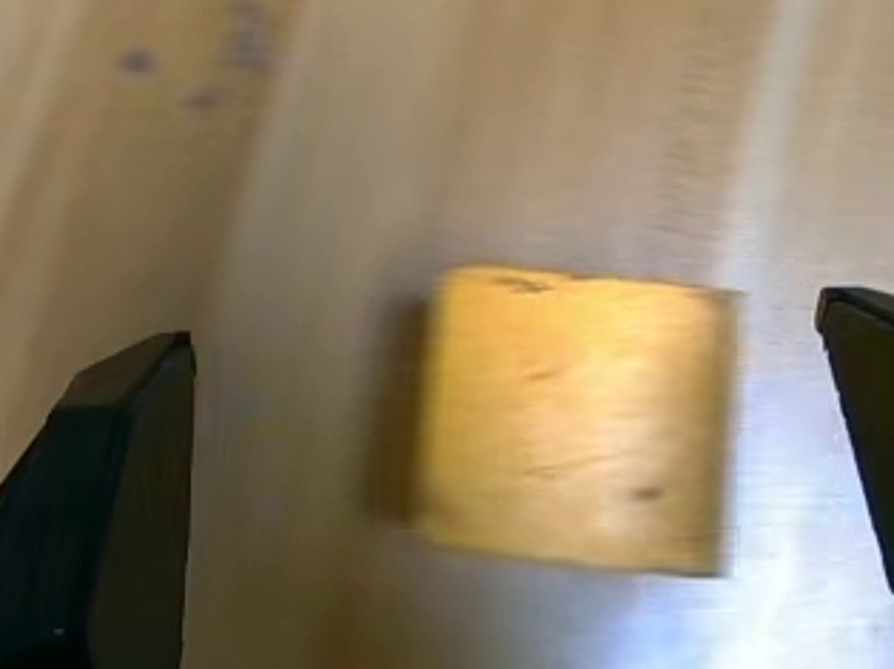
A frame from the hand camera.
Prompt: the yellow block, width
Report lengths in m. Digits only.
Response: 0.040

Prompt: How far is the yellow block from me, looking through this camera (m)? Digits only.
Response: 0.149

